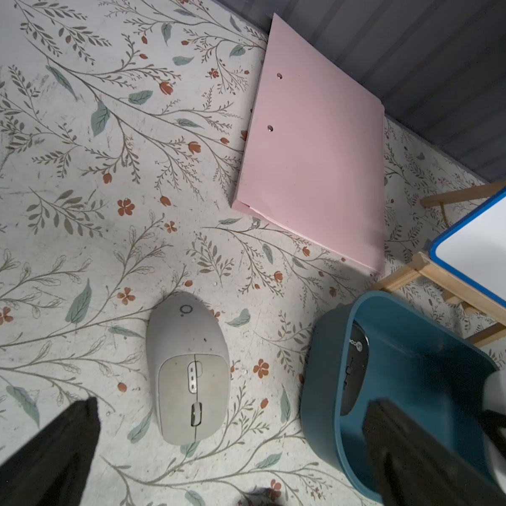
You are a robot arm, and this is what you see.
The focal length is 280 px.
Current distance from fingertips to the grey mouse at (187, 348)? 0.132 metres
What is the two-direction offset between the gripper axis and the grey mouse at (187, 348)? left by 0.031 metres, then down by 0.075 metres
